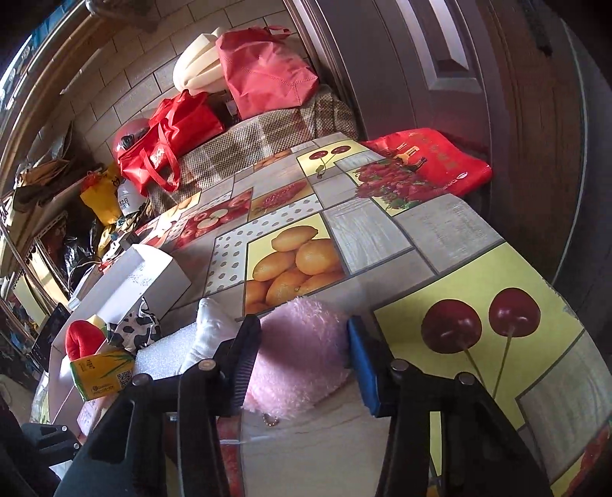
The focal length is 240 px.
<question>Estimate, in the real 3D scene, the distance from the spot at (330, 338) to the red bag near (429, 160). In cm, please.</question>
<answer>53.3 centimetres</answer>
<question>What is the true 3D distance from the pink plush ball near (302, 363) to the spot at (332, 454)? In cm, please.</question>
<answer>5.6 centimetres</answer>
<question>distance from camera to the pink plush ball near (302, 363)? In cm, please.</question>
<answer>10.6 centimetres</answer>
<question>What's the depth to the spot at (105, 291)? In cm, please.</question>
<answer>34.2 centimetres</answer>
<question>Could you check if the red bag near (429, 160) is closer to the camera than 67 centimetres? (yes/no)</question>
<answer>yes</answer>
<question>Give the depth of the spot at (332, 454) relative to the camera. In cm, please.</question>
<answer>9.2 centimetres</answer>
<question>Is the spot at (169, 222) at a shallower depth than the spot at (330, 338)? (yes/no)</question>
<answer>no</answer>
